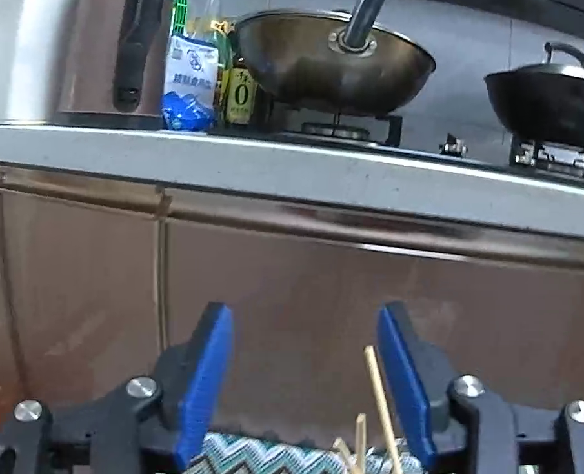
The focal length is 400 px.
The depth of the spot at (415, 160) is 33.8 cm.
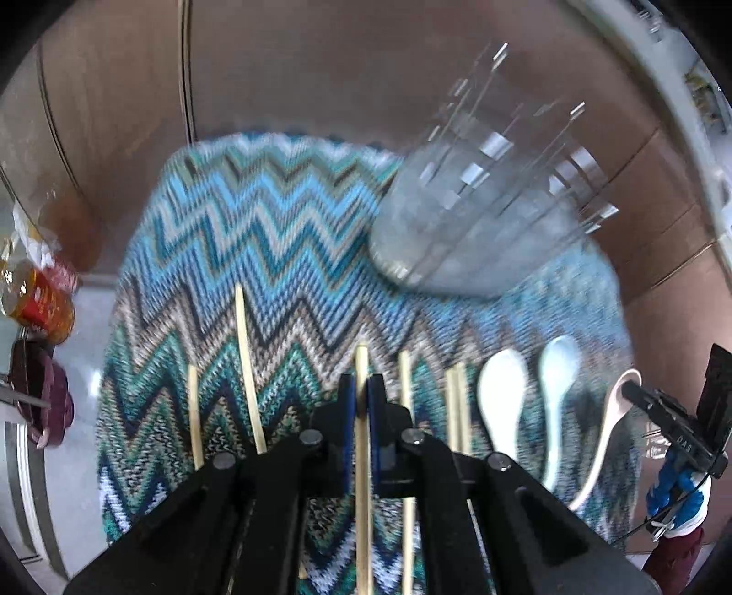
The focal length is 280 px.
The depth of the spot at (239, 231) is 20.0 cm.
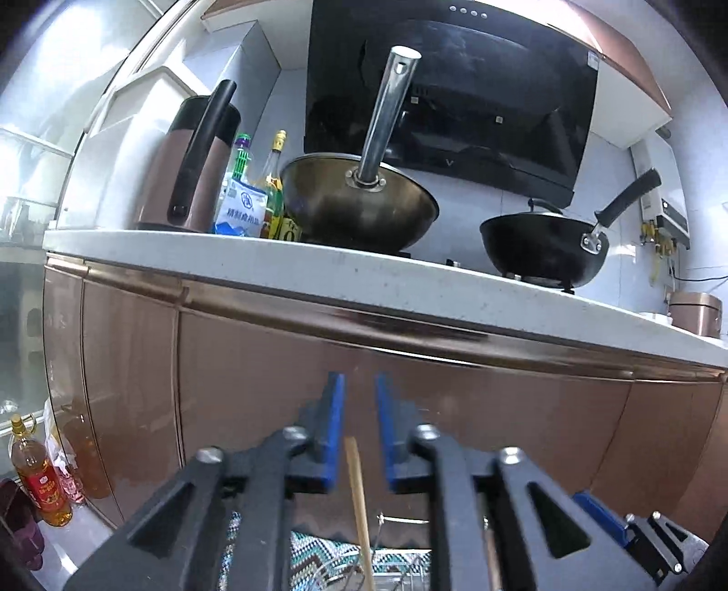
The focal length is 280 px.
The depth of the brass wok at (359, 204) is 43.4 cm.
